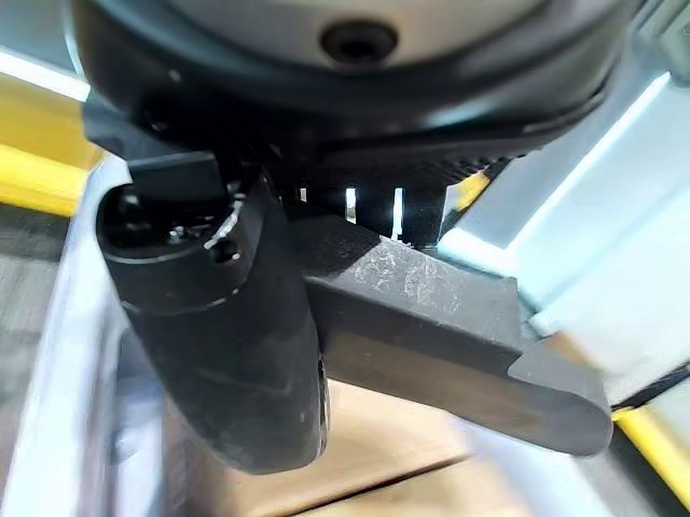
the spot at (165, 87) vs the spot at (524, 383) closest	The spot at (165, 87)
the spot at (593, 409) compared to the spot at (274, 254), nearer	The spot at (274, 254)
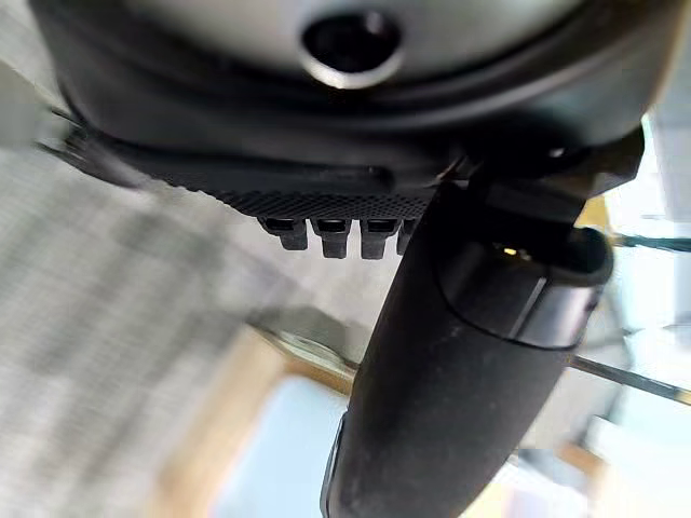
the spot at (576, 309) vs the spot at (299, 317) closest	The spot at (576, 309)
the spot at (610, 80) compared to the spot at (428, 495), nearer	The spot at (610, 80)
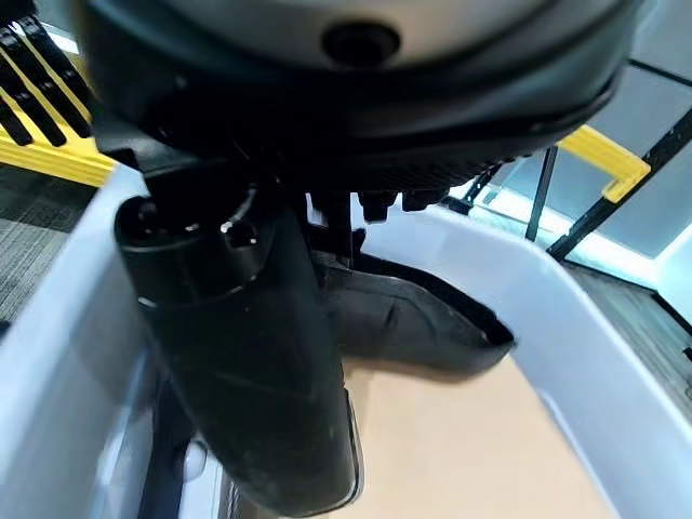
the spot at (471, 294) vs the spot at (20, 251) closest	The spot at (471, 294)
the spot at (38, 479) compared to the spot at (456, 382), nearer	The spot at (38, 479)
